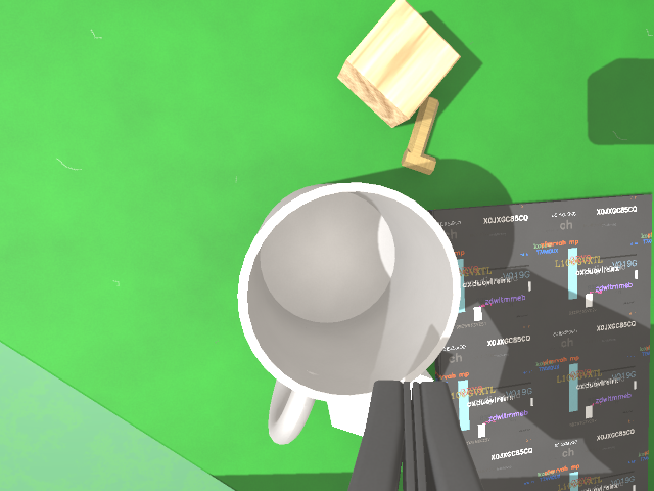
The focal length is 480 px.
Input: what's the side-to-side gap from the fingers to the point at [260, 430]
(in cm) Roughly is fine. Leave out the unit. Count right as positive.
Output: -8
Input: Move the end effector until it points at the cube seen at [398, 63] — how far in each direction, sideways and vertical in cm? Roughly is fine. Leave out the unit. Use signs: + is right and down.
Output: [0, -7]
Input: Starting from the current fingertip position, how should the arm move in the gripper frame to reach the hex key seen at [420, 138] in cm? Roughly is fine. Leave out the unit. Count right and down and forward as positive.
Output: [1, -3, 15]
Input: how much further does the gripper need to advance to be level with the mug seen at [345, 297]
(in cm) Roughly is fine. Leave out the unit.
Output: 11
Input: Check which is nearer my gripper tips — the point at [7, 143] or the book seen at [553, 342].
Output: book seen at [553, 342]
